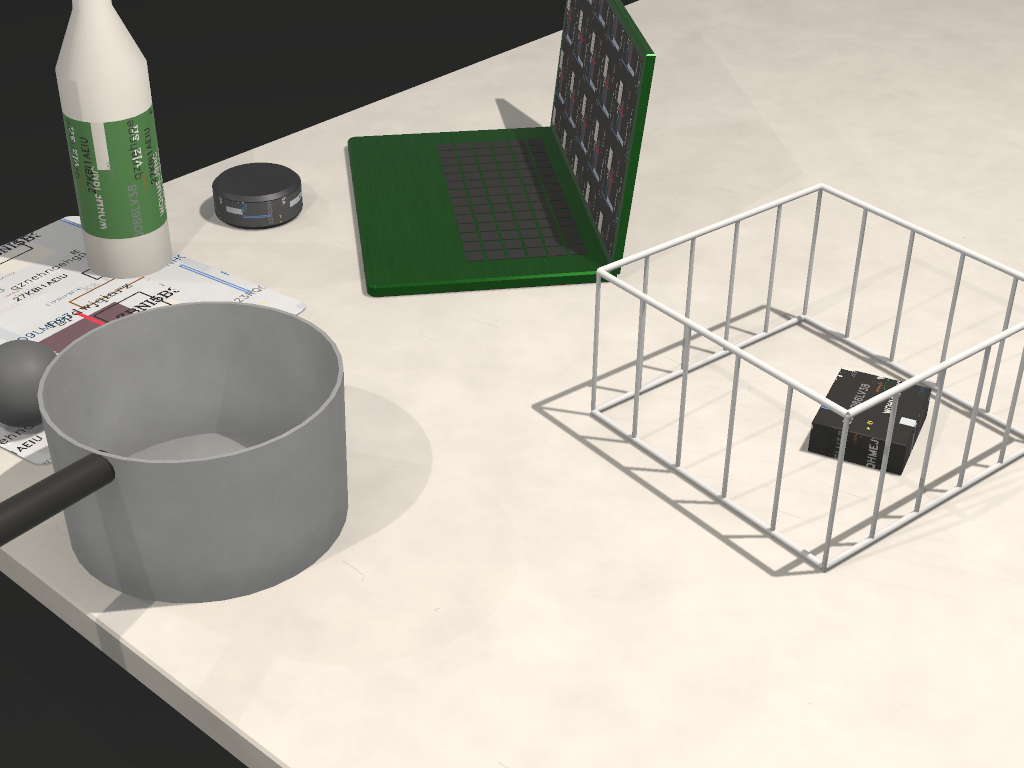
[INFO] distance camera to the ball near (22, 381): 1.098 m.
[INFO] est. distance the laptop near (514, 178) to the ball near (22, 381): 0.576 m.
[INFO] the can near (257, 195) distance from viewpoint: 1.408 m.
